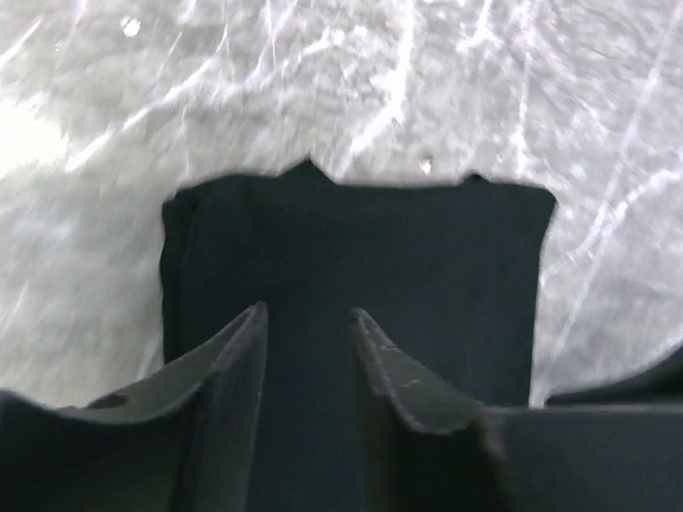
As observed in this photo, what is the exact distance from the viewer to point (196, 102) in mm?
214

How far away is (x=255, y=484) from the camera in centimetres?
24.1

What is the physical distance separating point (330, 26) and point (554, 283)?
0.264 metres

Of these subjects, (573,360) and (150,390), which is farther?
(573,360)

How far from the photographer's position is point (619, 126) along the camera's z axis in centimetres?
39.8

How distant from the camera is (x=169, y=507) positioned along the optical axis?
6.5 centimetres

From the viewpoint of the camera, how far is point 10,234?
182 millimetres

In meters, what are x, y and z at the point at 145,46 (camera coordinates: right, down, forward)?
(-0.086, -0.091, 0.200)

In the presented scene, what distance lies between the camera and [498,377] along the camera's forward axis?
33.3 centimetres

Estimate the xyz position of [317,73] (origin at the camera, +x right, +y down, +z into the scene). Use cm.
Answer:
(-1.3, -9.6, 24.5)

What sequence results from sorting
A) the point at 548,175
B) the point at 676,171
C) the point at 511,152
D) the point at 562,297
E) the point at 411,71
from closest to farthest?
the point at 411,71, the point at 511,152, the point at 548,175, the point at 562,297, the point at 676,171

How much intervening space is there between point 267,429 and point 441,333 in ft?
0.417

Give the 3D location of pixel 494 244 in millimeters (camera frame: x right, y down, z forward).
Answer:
(104, -8, 320)

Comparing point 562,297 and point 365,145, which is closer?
point 365,145

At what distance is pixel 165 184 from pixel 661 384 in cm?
32.9

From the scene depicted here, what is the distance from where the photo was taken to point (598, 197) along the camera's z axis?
396 mm

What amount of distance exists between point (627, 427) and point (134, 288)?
8.32 inches

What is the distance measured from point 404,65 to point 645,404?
10.43 inches

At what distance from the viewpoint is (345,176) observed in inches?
10.33

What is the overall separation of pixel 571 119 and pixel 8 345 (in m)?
0.388

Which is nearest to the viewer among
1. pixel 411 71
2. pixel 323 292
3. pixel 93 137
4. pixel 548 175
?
pixel 93 137

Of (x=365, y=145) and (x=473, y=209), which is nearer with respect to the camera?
(x=365, y=145)

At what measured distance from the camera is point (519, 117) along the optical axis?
0.332 meters
